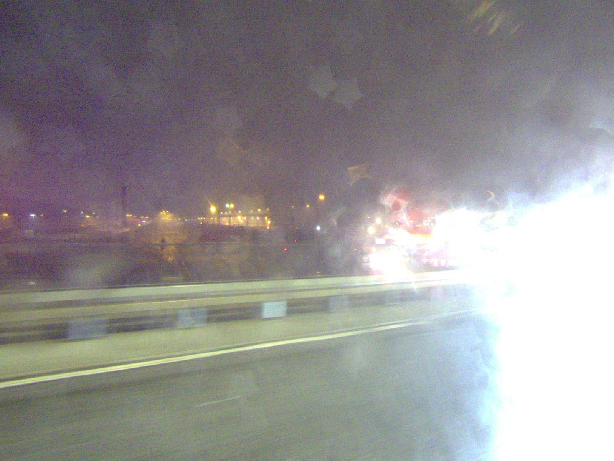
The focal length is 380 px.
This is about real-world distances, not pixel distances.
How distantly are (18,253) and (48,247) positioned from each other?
1.48 feet

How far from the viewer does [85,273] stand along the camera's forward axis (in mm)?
7238

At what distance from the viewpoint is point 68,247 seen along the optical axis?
704cm

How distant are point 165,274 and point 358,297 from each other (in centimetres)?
468

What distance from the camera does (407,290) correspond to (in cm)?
881

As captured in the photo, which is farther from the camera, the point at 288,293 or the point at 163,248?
the point at 163,248

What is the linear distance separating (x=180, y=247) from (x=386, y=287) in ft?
14.6

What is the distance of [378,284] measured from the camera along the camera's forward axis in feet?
23.4

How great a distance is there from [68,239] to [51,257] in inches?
16.6

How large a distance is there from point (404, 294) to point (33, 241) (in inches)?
287

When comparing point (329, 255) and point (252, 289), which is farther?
point (329, 255)

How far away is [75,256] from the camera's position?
7.10 metres

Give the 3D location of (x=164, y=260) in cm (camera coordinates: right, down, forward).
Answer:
(-300, 61, 797)

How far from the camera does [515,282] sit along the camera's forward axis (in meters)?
10.6

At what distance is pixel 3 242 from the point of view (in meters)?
6.61

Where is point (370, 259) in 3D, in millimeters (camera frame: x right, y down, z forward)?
(1897, 808, 11141)

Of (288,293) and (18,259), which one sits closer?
(288,293)

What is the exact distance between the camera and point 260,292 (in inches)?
230

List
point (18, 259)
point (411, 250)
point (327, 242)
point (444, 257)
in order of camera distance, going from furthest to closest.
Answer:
1. point (444, 257)
2. point (411, 250)
3. point (327, 242)
4. point (18, 259)

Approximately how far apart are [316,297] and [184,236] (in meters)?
3.15

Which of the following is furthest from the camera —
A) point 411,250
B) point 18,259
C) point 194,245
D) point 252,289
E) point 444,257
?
point 444,257

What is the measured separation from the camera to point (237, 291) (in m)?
5.72

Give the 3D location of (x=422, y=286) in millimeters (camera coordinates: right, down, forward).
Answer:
(2833, 1293, 9169)
